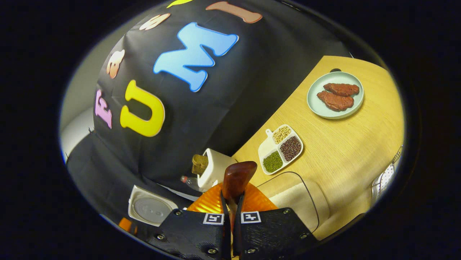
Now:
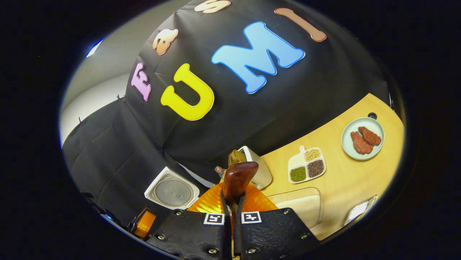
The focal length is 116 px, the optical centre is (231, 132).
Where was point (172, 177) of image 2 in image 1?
[143, 194]
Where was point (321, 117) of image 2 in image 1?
[279, 95]
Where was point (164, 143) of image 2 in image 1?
[138, 166]
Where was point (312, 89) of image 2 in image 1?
[257, 68]
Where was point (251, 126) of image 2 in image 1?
[208, 125]
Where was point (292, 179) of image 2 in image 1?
[268, 170]
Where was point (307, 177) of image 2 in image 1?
[284, 162]
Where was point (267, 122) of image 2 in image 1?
[222, 116]
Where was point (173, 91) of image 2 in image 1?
[128, 110]
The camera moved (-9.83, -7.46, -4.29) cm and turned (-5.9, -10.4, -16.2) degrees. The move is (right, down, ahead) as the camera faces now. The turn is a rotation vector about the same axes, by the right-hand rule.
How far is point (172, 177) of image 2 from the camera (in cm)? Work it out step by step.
Same point in image 1: (143, 194)
Lens distortion: too large to triangulate
Depth by eye ~ 44.4 cm
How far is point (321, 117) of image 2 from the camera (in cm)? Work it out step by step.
Same point in image 1: (279, 95)
Lens distortion: too large to triangulate
Depth by eye ~ 44.4 cm
